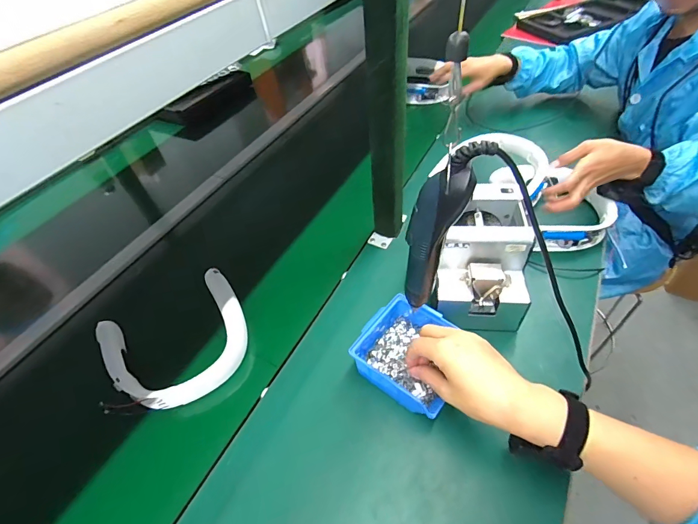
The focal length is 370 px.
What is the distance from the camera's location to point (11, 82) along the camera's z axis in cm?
18.7

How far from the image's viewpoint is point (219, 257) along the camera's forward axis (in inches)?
65.02

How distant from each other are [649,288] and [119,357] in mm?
1252

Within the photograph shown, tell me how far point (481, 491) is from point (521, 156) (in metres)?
0.615

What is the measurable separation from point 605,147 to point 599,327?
3.856ft

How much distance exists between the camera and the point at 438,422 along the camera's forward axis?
1.589 ft

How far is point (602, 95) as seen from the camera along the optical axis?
3.223 feet

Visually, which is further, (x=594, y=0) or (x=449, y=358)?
(x=594, y=0)

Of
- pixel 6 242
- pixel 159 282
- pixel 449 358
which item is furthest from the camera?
pixel 159 282

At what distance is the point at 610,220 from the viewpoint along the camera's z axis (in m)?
0.655

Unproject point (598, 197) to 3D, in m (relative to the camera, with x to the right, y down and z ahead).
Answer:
(0.476, -0.123, 0.698)

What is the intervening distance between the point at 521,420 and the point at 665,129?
0.733 m

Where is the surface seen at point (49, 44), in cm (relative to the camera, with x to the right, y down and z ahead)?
(-16.0, -11.6, 19.5)

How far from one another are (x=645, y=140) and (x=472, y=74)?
1.337 feet

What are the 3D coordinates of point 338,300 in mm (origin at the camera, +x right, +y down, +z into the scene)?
(-18, 66, 629)

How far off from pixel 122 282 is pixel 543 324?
3.649 feet

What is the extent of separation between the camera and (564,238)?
2.125ft

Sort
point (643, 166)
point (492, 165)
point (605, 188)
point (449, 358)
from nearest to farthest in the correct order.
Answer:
point (449, 358), point (643, 166), point (605, 188), point (492, 165)

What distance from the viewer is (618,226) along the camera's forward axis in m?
0.903

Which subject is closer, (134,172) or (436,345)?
(436,345)

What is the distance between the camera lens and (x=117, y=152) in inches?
44.46

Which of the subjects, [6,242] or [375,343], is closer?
[375,343]

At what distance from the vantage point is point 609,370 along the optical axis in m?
1.531
